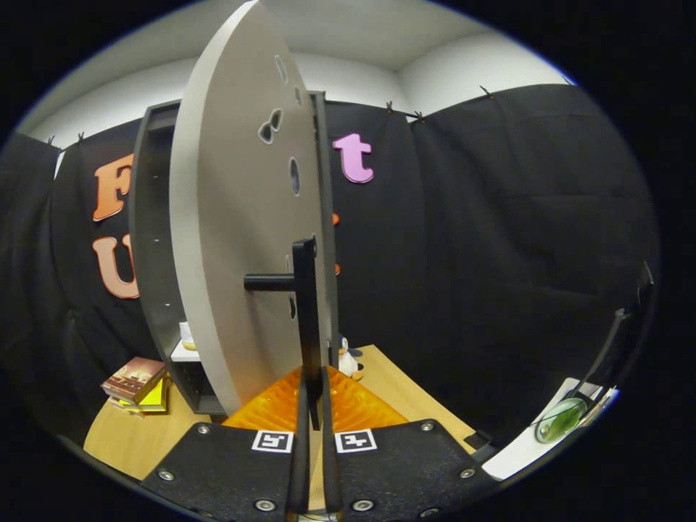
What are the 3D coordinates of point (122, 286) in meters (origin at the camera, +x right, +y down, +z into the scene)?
(-0.824, 0.097, 0.577)

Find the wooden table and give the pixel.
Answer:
(133, 442)

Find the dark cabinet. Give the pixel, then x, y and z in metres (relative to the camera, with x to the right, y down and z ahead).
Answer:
(148,239), at (-0.368, -0.052, 0.327)

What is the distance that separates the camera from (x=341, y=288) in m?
1.020

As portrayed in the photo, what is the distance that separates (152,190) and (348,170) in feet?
2.567

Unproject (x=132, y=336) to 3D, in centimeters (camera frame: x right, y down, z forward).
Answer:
(-86.1, 34.5, 61.3)

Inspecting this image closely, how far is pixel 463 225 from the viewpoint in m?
0.965

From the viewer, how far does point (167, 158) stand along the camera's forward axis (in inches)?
15.63

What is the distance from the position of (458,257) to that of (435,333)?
0.472m

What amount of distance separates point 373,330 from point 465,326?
0.454 meters

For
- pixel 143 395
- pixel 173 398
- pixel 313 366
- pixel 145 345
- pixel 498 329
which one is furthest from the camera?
pixel 498 329

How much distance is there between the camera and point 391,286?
3.620ft

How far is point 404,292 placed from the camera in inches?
44.59

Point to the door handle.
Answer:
(304,319)

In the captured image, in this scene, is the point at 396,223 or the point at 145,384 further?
the point at 396,223

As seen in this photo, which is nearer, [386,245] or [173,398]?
[173,398]

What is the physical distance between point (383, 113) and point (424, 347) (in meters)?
1.439

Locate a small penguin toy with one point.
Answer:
[349,360]

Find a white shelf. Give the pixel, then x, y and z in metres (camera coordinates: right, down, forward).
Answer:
(184, 353), at (-0.315, 0.208, 0.350)

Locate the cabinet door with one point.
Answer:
(242, 239)

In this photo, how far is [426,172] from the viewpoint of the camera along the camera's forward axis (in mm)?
1075

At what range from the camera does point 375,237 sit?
1038 mm

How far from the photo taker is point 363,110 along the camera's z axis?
3.051 feet
